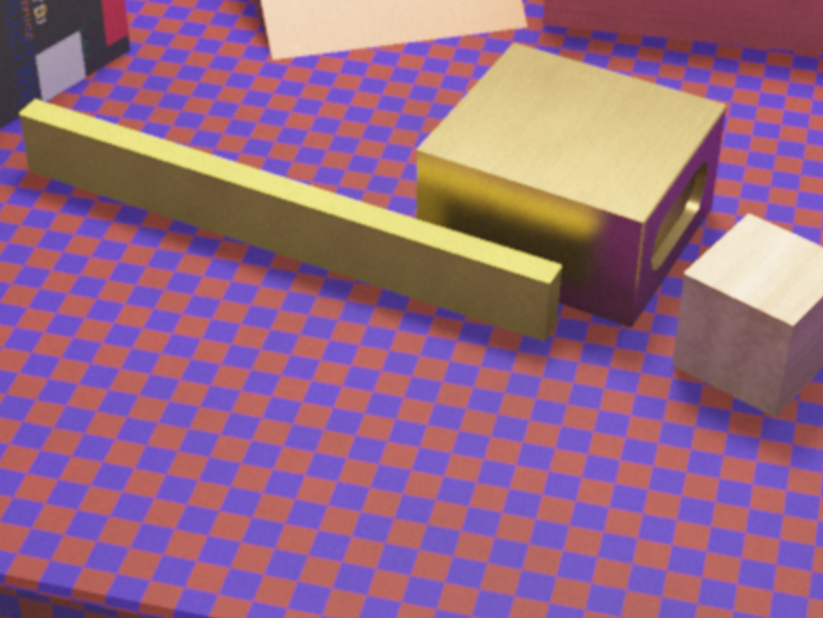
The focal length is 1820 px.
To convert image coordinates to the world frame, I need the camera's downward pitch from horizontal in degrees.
41
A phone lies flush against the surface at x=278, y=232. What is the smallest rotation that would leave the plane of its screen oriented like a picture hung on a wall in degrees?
0
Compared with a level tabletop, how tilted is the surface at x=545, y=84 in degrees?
0
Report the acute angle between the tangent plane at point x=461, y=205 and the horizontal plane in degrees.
90
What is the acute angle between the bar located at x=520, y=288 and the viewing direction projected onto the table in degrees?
64
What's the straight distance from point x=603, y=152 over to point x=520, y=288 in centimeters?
5
